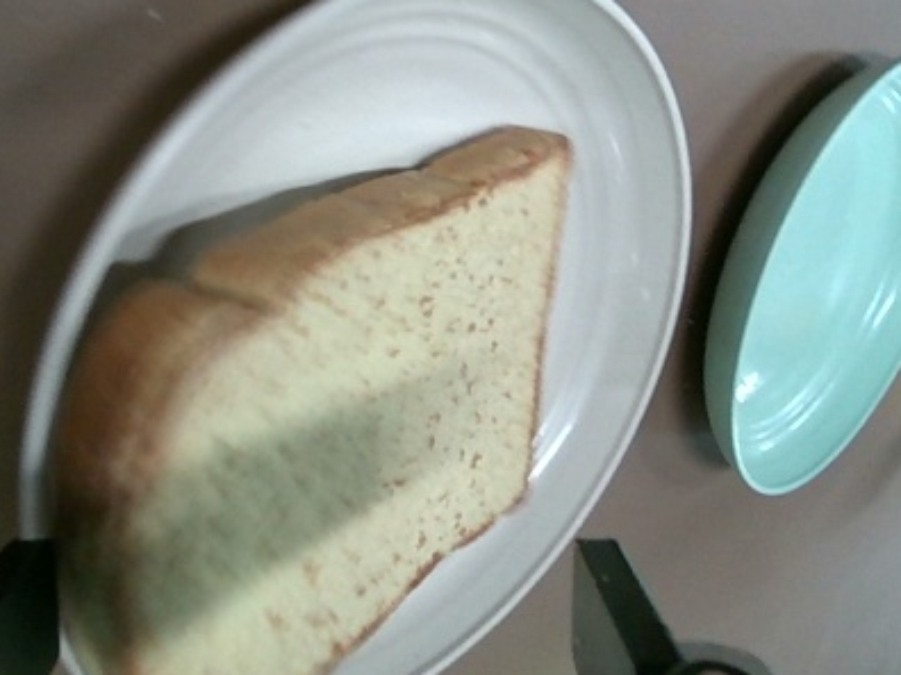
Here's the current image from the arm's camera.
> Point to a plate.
(x=597, y=105)
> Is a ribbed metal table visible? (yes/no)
no
